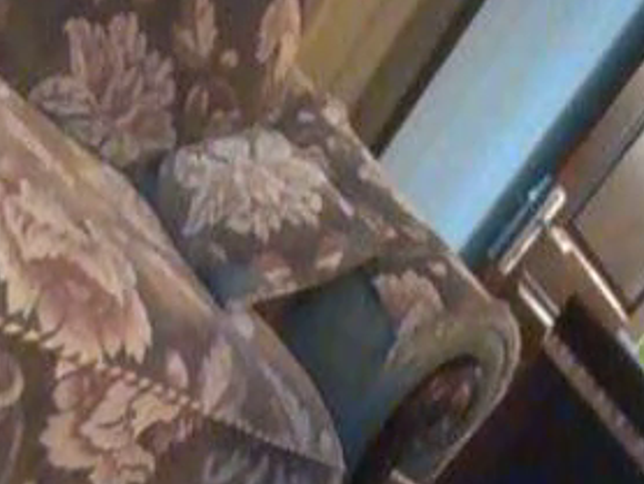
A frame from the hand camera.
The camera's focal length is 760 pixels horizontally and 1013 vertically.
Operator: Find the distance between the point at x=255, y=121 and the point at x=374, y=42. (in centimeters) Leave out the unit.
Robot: 164.6
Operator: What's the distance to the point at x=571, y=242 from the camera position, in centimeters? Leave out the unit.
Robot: 250.2
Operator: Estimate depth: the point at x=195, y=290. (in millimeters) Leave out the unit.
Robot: 1169
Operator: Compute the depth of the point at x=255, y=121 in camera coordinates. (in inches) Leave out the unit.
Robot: 65.4
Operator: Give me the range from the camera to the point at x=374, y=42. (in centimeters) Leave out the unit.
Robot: 321.9
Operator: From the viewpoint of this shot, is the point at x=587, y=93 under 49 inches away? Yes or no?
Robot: no
